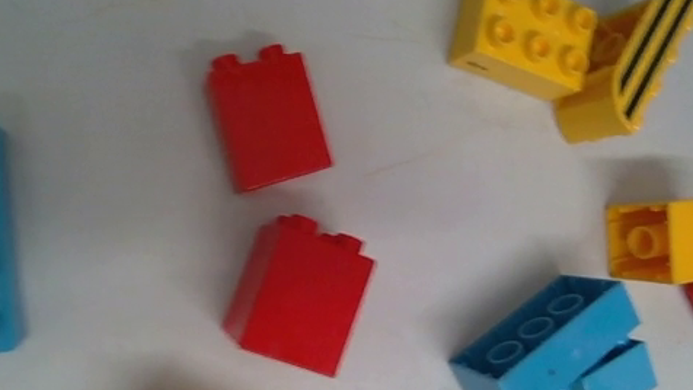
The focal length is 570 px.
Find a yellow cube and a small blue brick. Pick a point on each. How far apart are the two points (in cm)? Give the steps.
Yellow cube: at (523, 37), depth: about 20.4 cm
Small blue brick: at (616, 383), depth: about 20.8 cm
Difference in the image plane: about 13.0 cm
Depth difference = 20.8 - 20.4 = 0.4 cm
Straight-line distance = sqrt(difference in the image plane^2 + depth difference^2) = sqrt(13.0^2 + 0.4^2) = 13.0 cm
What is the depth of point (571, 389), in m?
0.209
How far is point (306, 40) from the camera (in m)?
0.199
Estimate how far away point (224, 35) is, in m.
0.190
